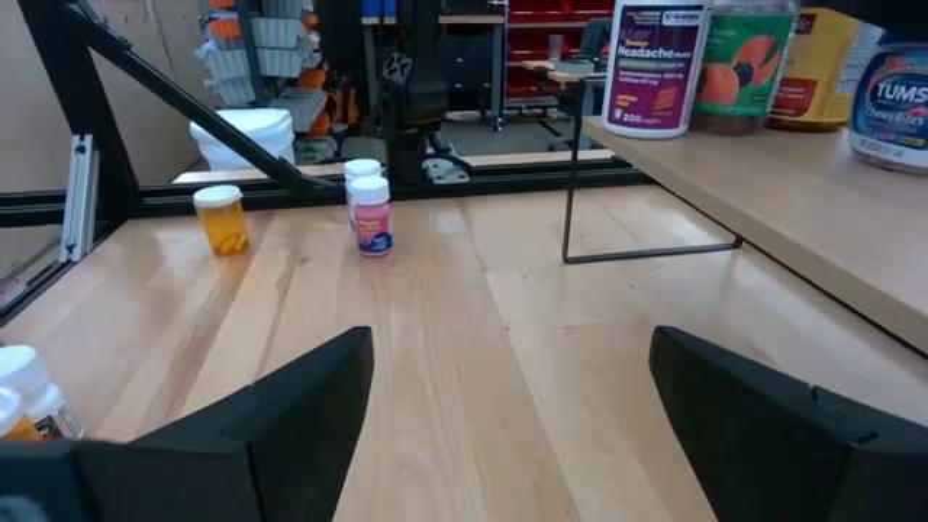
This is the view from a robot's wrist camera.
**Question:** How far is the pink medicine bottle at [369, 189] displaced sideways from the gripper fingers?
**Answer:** left by 0.107m

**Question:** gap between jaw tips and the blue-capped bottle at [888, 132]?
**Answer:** 0.309m

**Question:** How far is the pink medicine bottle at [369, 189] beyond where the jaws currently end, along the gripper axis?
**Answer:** 0.365m

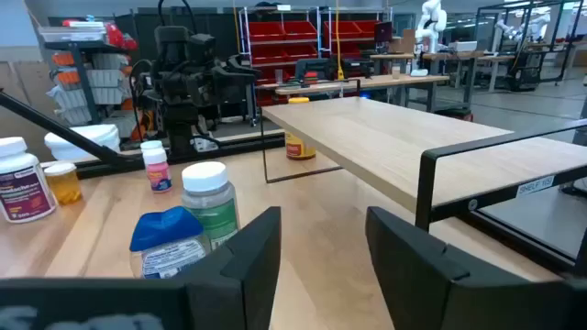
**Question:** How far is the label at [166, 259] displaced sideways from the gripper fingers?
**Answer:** left by 0.129m

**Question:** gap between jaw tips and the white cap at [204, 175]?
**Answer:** 0.240m

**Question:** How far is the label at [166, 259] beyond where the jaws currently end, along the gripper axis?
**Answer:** 0.128m

